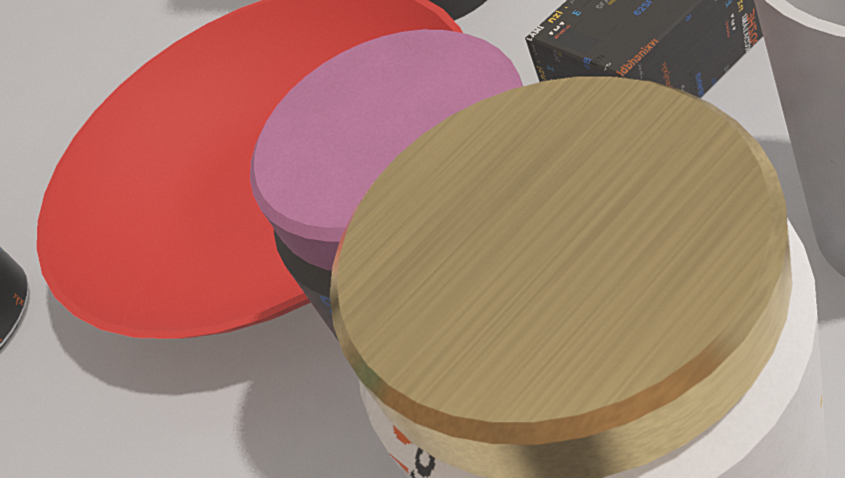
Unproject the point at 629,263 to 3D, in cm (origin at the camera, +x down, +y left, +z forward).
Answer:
(0.3, -2.7, 13.0)

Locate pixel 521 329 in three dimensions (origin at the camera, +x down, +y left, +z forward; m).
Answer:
(0.012, -0.013, 0.129)

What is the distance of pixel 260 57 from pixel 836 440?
0.28 meters

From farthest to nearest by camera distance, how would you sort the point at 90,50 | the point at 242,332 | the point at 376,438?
the point at 90,50 > the point at 242,332 > the point at 376,438

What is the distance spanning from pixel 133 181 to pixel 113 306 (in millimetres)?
77

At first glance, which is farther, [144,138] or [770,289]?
[144,138]

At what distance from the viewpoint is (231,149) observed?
0.41 metres

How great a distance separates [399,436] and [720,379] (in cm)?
4.9

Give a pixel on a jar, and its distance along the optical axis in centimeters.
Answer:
[583, 294], 12.9 centimeters

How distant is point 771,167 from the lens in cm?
13.4

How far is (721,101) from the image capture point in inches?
13.55

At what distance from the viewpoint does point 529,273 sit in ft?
0.44

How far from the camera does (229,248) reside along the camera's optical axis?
1.231 ft

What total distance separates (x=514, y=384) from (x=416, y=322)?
0.02 m

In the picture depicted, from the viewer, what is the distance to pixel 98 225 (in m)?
0.39

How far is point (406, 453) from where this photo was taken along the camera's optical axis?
5.69 inches

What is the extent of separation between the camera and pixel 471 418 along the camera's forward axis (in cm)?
12.3

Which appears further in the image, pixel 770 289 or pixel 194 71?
pixel 194 71
